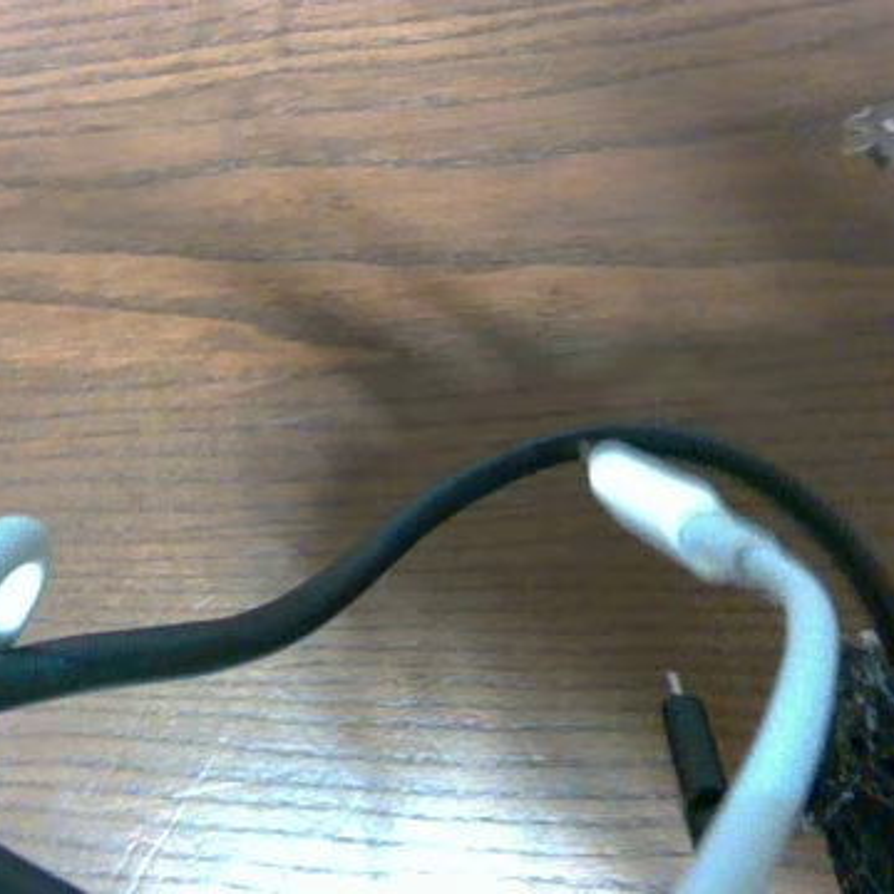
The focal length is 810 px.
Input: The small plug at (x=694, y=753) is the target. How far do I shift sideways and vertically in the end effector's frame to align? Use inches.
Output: Right: 2.4 inches and down: 1.7 inches.
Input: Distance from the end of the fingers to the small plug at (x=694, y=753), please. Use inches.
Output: About 3.3 inches.
